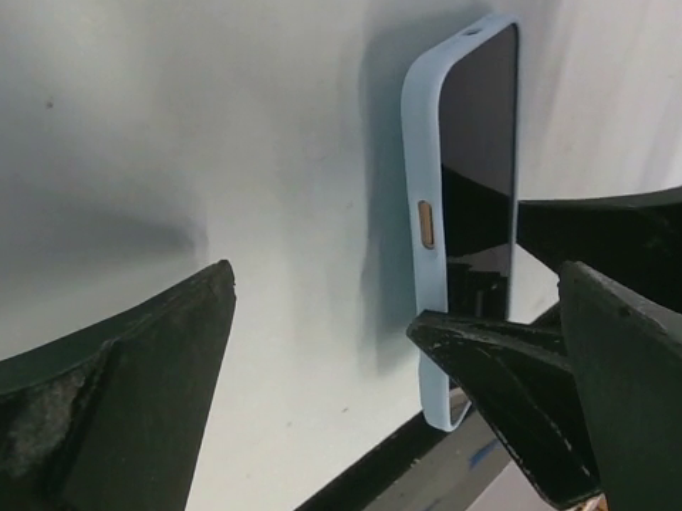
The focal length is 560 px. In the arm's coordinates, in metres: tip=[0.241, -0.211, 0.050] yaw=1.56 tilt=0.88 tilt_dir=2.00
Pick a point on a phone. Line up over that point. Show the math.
Phone: pixel (459, 94)
Where the gripper would land: (287, 214)
Gap right in the picture ≈ 0.056 m
Gap up in the picture ≈ 0.031 m
Picture right, in the arm's axes = (cos(yaw), sin(yaw)) = (cos(1.56), sin(1.56)) = (0.011, 1.000)
Picture up, in the arm's axes = (-sin(yaw), cos(yaw)) = (-1.000, 0.011)
Move = gap right · picture right + gap up · picture up = 0.056 · (0.011, 1.000) + 0.031 · (-1.000, 0.011) = (-0.030, 0.056) m
Goal = tip + move = (0.241, -0.211) + (-0.030, 0.056) = (0.211, -0.155) m
Distance to move = √((-0.030)² + 0.056²) = 0.064 m
Lined up already (within 0.02 m)? 0.064 ≥ 0.02, so no
